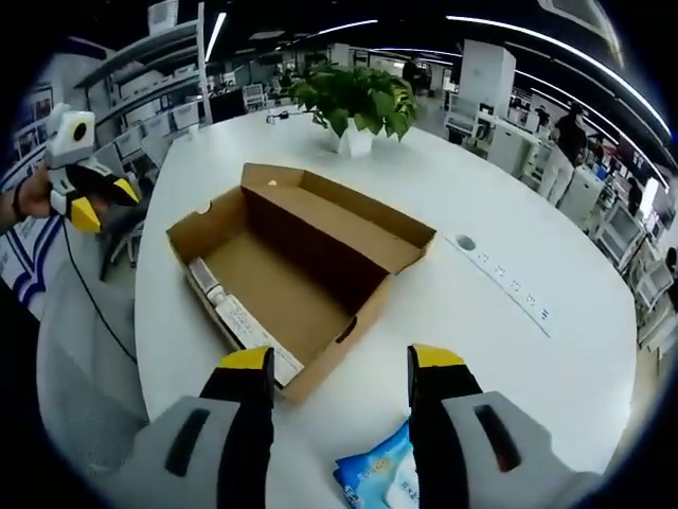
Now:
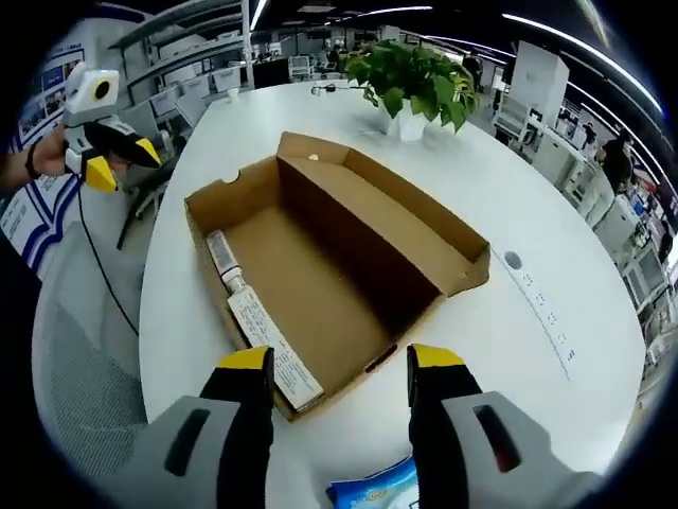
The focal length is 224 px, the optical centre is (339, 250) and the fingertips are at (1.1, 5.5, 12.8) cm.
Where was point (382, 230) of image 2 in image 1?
[337, 234]
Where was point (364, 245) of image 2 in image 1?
[323, 248]
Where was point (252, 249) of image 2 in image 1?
[230, 270]
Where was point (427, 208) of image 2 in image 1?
[376, 211]
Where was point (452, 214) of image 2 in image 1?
[399, 212]
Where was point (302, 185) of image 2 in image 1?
[266, 208]
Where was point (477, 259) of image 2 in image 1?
[425, 244]
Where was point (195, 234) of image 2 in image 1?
[179, 262]
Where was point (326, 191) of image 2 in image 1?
[288, 210]
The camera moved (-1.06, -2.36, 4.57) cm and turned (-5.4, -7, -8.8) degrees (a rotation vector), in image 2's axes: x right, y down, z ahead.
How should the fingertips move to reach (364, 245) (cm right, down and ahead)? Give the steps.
Same point in image 1: (323, 248)
Lens distortion: small
Without the rotation = (323, 248) rotated by (5.4, 7, 8.8) degrees = (352, 227)
Shift in y = 227 - 245 = -18 px
Pixels from centre = 227 - 250 = -23 px
Depth = (focal length · move down - pixels from centre · move ahead) / shift = (224 · (-2.36) - (-23) · 4.57) / (-18) = (-528.64 - (-105.11)) / (-18) = -423.53 / (-18) = 23.5 cm
Right of the camera = (x - centre x) · depth / focal length = (364 - 339) · 23.5 / 224 = 2.6 cm
Down from the camera = (y - centre y) · depth / focal length = (245 - 250) · 23.5 / 224 = -0.5 cm
From the fingertips = (right, down, depth) - fingertips = (2.6, -0.5, 23.5) - (1.1, 5.5, 12.8) = (1.5, -6.0, 10.7) cm
Is that point where the fingertips would close? no
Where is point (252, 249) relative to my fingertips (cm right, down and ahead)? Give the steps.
Same point in image 1: (230, 270)
Lens distortion: small
Without the rotation = (230, 270) rotated by (5.4, 7, 8.8) degrees = (262, 234)
Shift in y = 234 - 249 = -15 px
Pixels from centre = 234 - 250 = -16 px
Depth = (focal length · move down - pixels from centre · move ahead) / shift = (224 · (-2.36) - (-16) · 4.57) / (-15) = (-528.64 - (-73.12)) / (-15) = -455.52 / (-15) = 30.4 cm
Right of the camera ≈ -12.5 cm
Down from the camera ≈ -0.1 cm
From the fingertips = (right, down, depth) - fingertips = (-12.5, -0.1, 30.4) - (1.1, 5.5, 12.8) = (-13.6, -5.6, 17.6) cm
Is that point where the fingertips would close? no
